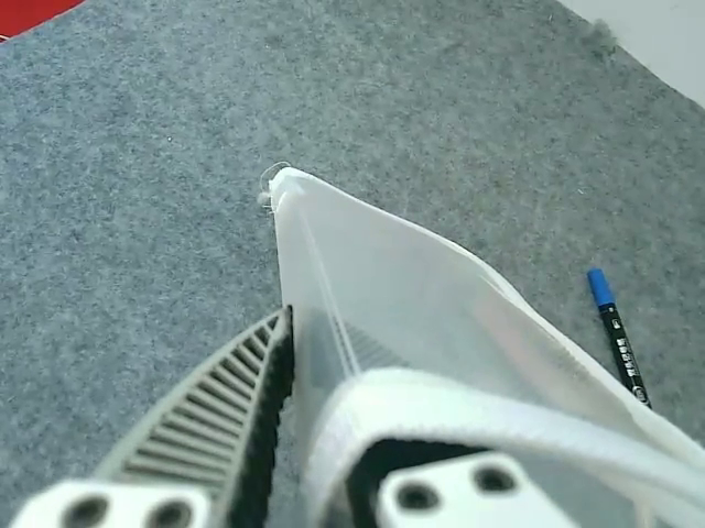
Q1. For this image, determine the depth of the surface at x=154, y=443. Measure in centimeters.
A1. 8.9

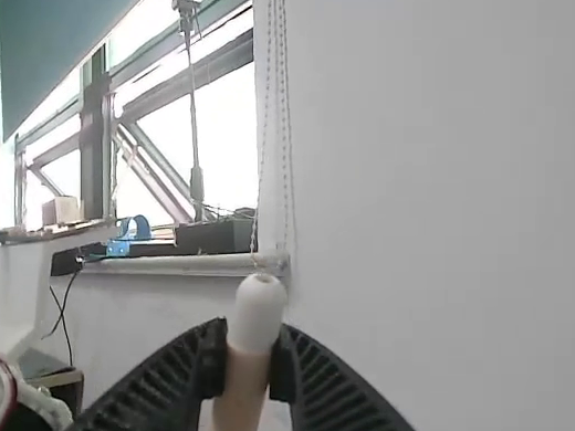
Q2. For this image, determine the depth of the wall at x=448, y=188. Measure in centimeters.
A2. 51.6

